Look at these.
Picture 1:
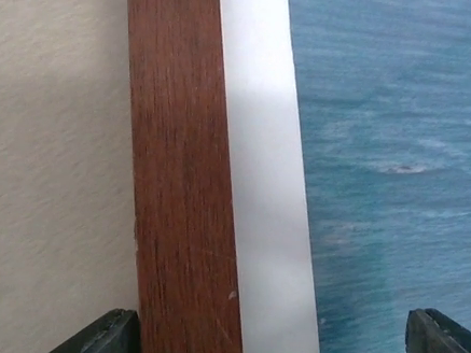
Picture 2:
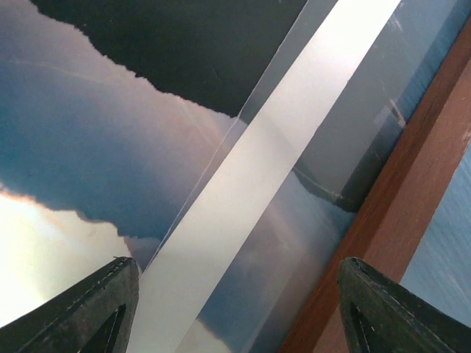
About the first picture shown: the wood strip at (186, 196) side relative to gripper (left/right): Left.
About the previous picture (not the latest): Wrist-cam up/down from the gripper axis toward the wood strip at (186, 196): Up.
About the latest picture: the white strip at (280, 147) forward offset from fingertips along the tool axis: 3.8 cm.
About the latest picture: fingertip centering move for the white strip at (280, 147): Right 1.7 cm, up 3.1 cm.
